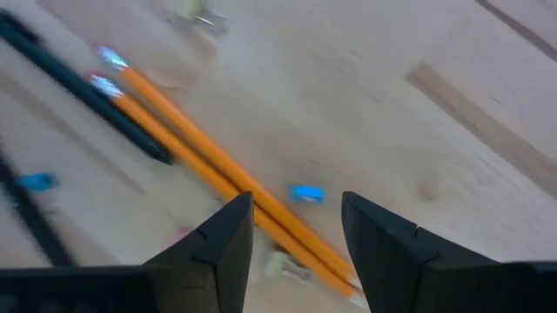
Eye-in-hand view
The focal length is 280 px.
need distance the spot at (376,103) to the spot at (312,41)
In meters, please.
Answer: 0.043 m
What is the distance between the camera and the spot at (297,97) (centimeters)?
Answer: 14.3 cm
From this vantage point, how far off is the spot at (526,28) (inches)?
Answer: 4.9 in
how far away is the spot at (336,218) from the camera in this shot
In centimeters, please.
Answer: 14.5 cm
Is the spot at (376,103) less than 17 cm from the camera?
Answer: yes
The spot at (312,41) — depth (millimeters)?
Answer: 139 mm
